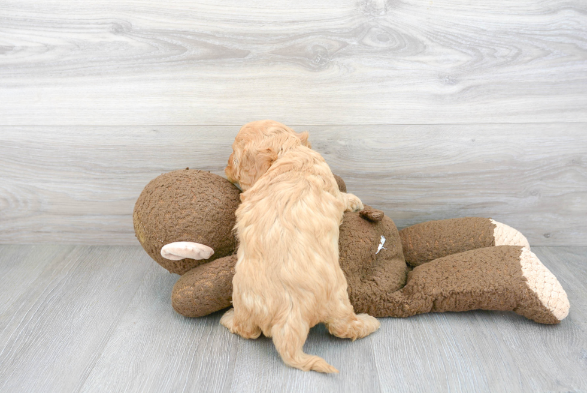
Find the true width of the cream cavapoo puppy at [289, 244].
approx. 15.3 cm
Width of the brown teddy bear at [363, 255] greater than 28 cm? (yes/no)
no
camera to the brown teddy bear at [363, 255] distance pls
approx. 69.6 cm
